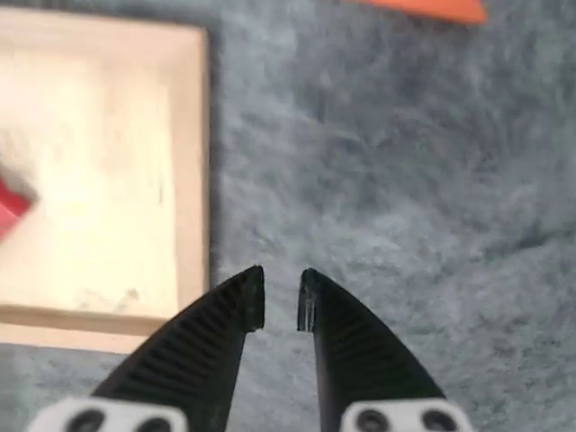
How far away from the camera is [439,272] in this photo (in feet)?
0.516

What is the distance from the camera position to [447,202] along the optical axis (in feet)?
0.477

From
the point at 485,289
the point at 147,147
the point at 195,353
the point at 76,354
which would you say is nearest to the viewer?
the point at 195,353

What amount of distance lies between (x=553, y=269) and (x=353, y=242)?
0.077m

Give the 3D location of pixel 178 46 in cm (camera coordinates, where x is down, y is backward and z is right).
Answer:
(-4.9, -11.7, -3.4)

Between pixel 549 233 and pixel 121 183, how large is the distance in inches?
6.10

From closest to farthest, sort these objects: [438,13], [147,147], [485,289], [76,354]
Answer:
1. [438,13]
2. [147,147]
3. [485,289]
4. [76,354]

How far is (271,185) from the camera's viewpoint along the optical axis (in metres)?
0.144

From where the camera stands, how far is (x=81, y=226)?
0.151m

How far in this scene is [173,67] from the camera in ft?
0.389

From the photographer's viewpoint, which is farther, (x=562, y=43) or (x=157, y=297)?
(x=157, y=297)

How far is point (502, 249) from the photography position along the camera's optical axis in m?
0.152

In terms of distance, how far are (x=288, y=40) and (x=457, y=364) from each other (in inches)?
5.80

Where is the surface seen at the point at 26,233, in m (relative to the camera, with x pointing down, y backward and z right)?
(0.006, -0.154, -0.102)

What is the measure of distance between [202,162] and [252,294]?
0.048m

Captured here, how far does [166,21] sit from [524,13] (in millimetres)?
105

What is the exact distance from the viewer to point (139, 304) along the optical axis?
16.4cm

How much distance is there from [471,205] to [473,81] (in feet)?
0.141

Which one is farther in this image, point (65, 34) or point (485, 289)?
point (485, 289)

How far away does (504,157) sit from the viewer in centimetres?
13.7

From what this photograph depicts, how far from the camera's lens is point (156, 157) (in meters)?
0.138

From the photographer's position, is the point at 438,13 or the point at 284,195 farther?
the point at 284,195

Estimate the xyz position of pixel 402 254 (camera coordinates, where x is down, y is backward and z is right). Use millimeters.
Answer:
(14, -155, 41)
